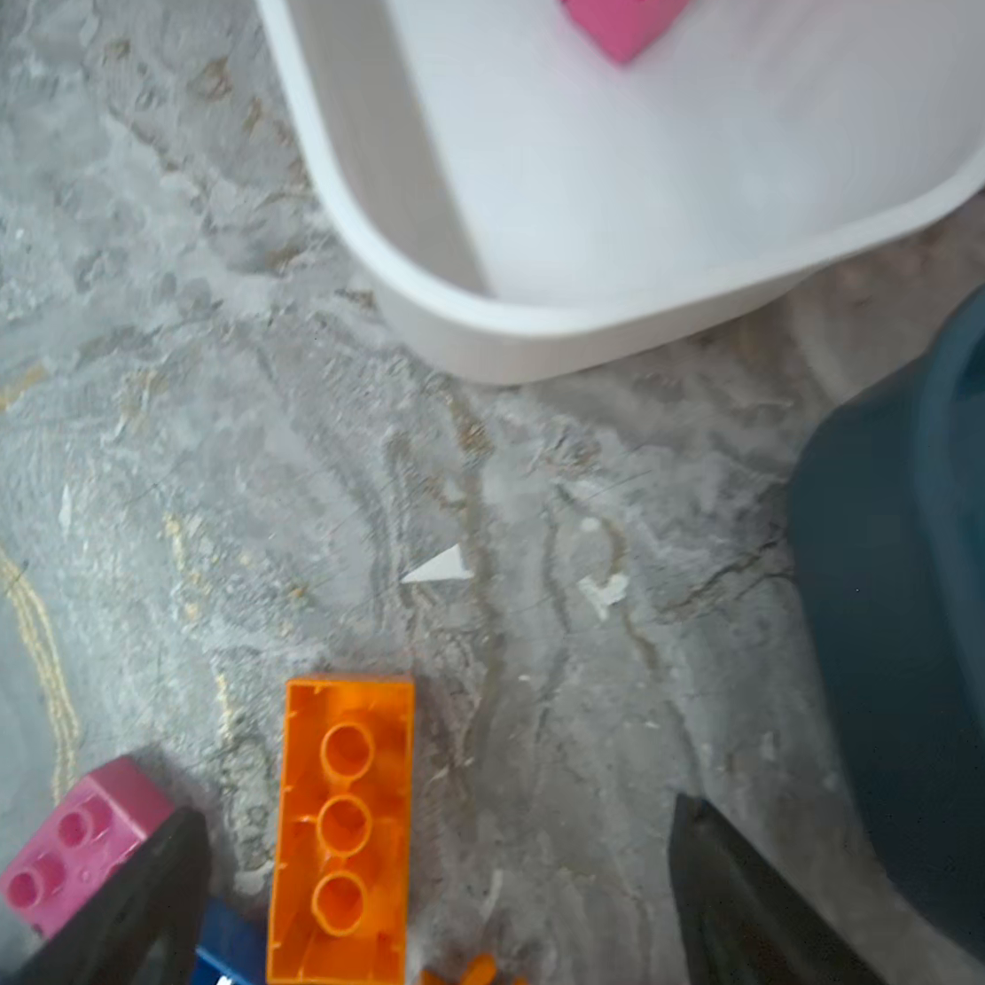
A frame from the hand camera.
To set a cup at the far left of the pair in the image, next to which object should it go, the pink brick near (628, 12) or the oblong orange brick near (342, 832)? Answer: the oblong orange brick
Is a leftward move in the image the correct choice for getting from the pink brick near (628, 12) to the oblong orange brick near (342, 832)? Answer: yes
If y coordinates were measured upward from the bottom edge of the photo, which of the pink brick near (628, 12) or the oblong orange brick near (342, 832) would have the larger y? Answer: the pink brick
